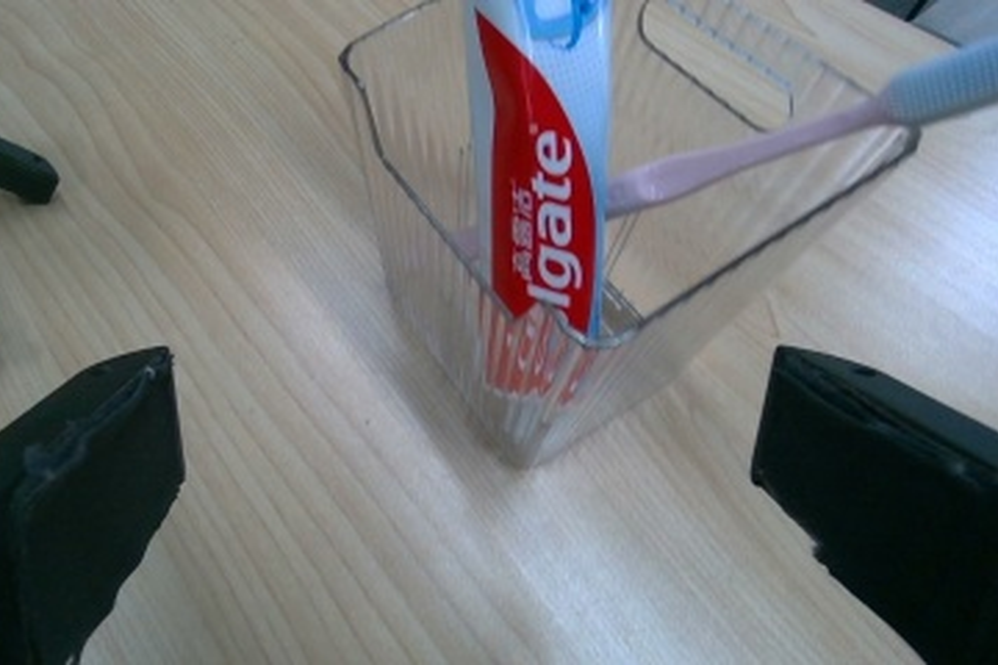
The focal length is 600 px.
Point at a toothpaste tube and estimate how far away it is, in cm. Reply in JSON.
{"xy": [536, 40], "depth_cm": 14.6}
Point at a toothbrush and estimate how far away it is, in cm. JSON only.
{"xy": [946, 87], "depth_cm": 11.8}
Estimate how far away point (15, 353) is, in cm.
24.2
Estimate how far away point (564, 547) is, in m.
0.200
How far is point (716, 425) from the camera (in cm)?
21.8
